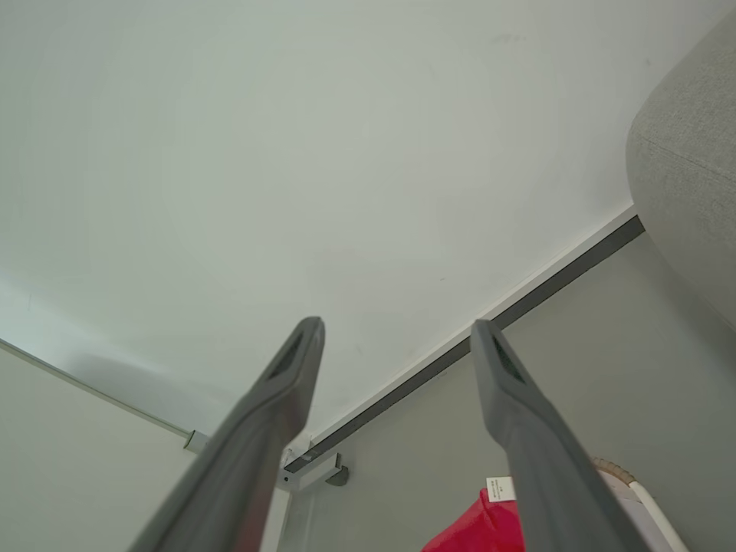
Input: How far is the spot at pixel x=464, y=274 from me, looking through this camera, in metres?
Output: Somewhere near 0.760 metres.
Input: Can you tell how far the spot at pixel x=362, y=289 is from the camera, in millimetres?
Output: 801 millimetres or so.
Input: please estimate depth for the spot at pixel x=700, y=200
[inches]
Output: Looks like 10.5 inches.
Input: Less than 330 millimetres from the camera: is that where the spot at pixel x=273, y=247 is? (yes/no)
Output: no
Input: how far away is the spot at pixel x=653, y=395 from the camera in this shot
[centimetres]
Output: 47.9 centimetres.
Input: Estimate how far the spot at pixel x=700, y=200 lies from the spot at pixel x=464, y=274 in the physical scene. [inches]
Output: The distance is about 19.6 inches.
